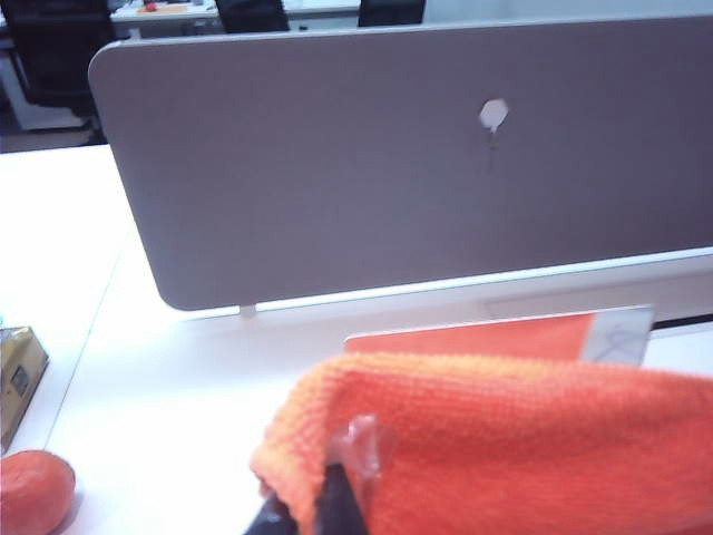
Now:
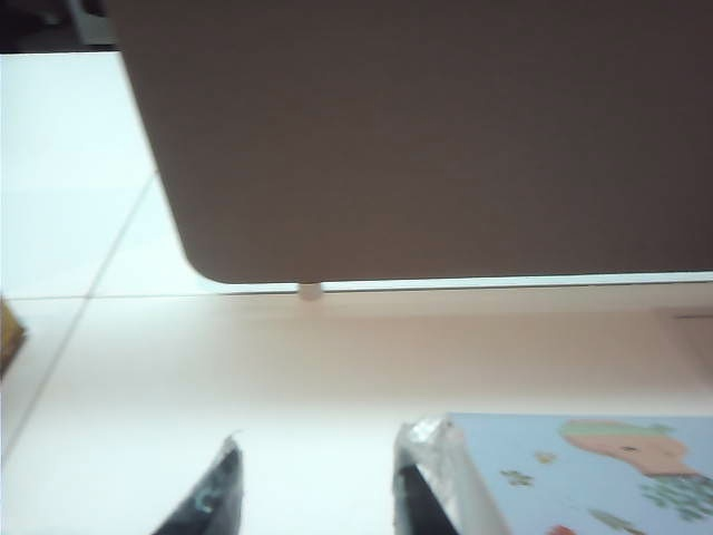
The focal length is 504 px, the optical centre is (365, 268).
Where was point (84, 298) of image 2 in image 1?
[87, 332]
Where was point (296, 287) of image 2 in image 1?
[238, 309]
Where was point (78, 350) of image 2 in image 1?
[89, 365]
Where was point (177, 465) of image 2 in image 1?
[168, 421]
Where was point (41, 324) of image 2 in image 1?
[59, 352]
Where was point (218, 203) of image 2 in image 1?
[182, 256]
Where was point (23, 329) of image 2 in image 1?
[48, 356]
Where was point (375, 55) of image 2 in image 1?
[272, 162]
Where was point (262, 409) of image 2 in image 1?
[220, 385]
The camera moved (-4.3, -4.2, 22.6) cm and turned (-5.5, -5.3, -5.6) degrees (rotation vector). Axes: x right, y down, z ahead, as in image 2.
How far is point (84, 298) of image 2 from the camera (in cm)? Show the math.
Same point in image 1: (87, 332)
Lens distortion: small
Corrected for the turn = (87, 332) rotated by (5.5, 5.3, 5.6) degrees = (144, 258)
Shift in x = 144 − 84 = 60 px
Pixels from centre = 144 − 365 = -221 px
Depth = (focal length × move right − pixels from centre × move ahead) / shift = (504 × (-4.3) − (-221) × 22.6) / 60 = (-2167.2 − (-4994.6)) / 60 = 2827.4 / 60 = 47.1 cm
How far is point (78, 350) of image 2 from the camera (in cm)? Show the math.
Same point in image 1: (89, 365)
Lens distortion: small
Corrected for the turn = (89, 365) rotated by (5.5, 5.3, 5.6) degrees = (144, 289)
Shift in x = 144 − 78 = 66 px
Pixels from centre = 144 − 365 = -221 px
Depth = (focal length × move right − pixels from centre × move ahead) / shift = (504 × (-4.3) − (-221) × 22.6) / 66 = (-2167.2 − (-4994.6)) / 66 = 2827.4 / 66 = 42.8 cm
